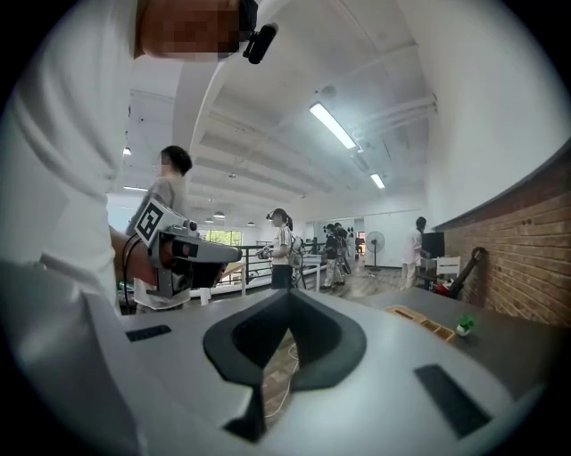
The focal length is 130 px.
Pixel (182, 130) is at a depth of 1.0 meters.
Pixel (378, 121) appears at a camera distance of 1.5 meters.
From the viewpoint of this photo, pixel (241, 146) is 3.4 meters away.
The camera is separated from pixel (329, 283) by 3.3 meters.
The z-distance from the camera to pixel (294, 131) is 2.8 meters.
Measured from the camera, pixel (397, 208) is 4.5 meters away.
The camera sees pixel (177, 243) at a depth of 0.2 meters.
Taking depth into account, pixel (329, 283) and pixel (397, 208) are 4.2 meters apart.
